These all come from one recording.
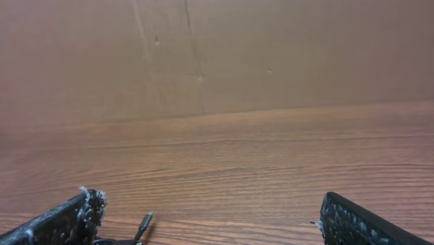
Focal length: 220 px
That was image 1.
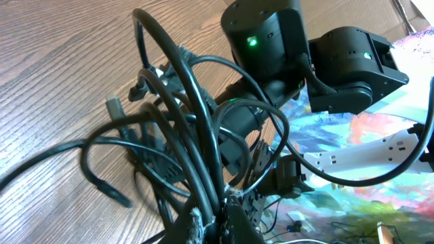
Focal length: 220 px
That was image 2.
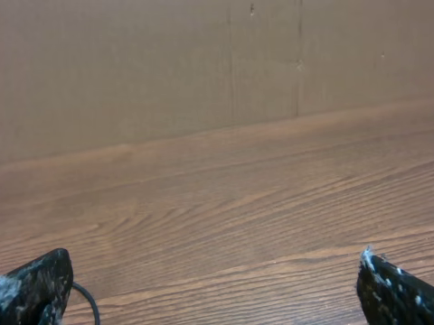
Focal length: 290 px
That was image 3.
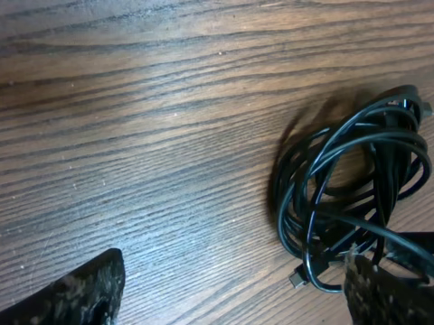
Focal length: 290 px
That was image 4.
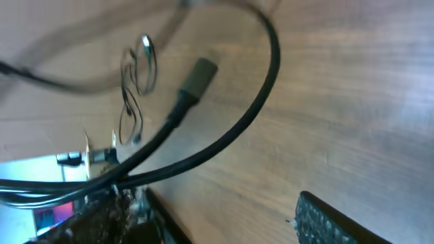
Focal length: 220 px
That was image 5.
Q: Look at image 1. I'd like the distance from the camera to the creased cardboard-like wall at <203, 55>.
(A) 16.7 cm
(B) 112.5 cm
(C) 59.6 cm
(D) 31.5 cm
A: C
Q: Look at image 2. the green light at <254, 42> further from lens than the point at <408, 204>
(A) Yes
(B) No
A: B
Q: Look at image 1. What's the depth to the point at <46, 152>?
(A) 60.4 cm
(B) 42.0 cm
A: A
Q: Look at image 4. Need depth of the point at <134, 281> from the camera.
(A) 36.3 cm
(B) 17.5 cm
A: B
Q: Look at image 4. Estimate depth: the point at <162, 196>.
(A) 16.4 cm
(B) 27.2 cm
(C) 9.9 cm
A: A
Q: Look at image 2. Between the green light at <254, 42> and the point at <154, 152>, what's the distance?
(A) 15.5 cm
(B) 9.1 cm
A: A
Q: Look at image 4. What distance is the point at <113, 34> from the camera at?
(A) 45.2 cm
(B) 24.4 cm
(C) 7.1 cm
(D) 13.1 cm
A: D
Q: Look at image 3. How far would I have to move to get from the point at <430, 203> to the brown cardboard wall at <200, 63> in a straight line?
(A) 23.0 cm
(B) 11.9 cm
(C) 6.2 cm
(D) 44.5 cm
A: D
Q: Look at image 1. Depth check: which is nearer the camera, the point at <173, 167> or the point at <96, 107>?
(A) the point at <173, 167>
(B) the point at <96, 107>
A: A
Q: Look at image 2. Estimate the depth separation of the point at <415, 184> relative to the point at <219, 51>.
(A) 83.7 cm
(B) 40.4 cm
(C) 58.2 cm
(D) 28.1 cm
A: B
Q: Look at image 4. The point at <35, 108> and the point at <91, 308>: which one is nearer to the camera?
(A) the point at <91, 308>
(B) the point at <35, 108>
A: A
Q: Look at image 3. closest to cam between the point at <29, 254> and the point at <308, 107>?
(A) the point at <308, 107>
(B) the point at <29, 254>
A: B
